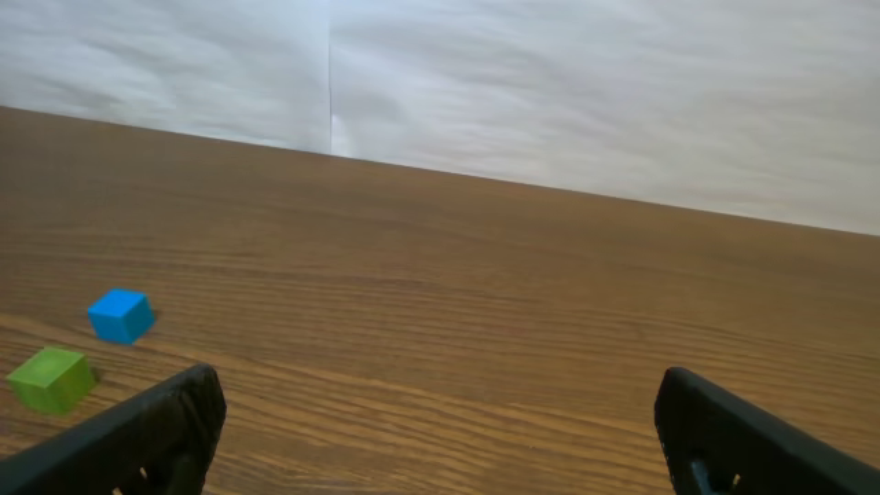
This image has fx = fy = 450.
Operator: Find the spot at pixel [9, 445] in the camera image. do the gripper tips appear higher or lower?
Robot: In the camera image, the gripper tips appear higher than the spot at pixel [9, 445].
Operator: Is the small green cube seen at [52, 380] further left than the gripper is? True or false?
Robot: True
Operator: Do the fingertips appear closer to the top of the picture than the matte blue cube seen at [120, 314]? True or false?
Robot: False.
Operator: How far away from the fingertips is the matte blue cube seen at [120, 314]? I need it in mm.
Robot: Straight-line range from the fingertips to the matte blue cube seen at [120, 314]: 306 millimetres.
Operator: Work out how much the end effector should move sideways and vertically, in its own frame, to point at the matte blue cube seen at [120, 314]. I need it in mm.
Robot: In the end effector's frame, pointing the fingers straight at the matte blue cube seen at [120, 314] calls for a shift of 225 millimetres to the left and 111 millimetres down.
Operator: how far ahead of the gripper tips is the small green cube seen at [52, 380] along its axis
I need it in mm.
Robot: The forward offset of the small green cube seen at [52, 380] from the gripper's fingertips along the approach axis is 115 millimetres.
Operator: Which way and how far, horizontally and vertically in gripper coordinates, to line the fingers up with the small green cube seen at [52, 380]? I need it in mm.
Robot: Aligning the claw with the small green cube seen at [52, 380] in the end effector's frame takes 225 millimetres to the left and 114 millimetres down.
